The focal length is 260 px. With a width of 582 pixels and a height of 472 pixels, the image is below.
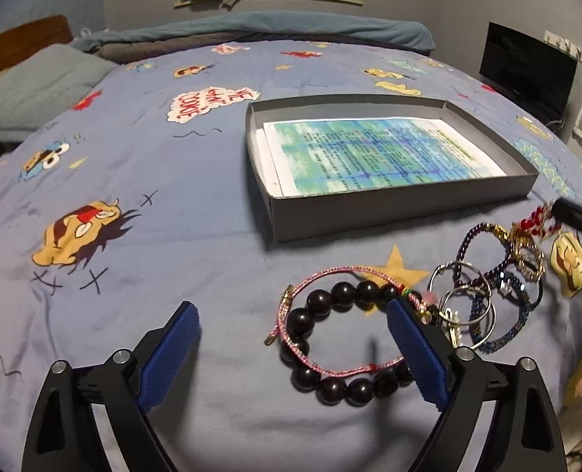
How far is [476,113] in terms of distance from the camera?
0.381m

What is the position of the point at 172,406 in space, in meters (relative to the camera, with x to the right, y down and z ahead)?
(-0.061, 0.088, 0.100)

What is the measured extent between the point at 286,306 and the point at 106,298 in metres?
0.117

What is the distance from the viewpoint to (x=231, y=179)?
220 millimetres

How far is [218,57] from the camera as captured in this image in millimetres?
623

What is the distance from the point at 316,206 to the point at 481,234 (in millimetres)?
146

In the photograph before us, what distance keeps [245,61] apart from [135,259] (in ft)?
2.142

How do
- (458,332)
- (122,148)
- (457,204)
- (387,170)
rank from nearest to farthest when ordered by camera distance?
(458,332), (457,204), (387,170), (122,148)

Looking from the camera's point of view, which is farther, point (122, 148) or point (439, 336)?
point (122, 148)

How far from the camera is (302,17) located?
857mm

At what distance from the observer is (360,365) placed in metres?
0.122

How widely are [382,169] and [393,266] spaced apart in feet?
0.351

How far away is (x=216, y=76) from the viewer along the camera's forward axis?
471 millimetres

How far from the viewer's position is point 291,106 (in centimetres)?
27.9

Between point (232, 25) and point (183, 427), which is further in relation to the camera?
point (232, 25)

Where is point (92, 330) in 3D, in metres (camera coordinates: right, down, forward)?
(-0.124, 0.059, 0.115)

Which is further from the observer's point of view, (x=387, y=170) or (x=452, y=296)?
(x=387, y=170)

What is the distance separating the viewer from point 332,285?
0.148 meters

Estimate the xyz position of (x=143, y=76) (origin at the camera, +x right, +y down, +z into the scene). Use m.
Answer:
(-0.426, -0.460, 0.538)

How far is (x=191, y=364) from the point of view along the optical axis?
0.377ft

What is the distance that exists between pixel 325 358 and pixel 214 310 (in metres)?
0.067

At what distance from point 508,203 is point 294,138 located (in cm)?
24.1

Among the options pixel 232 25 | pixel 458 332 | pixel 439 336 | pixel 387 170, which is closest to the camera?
pixel 439 336
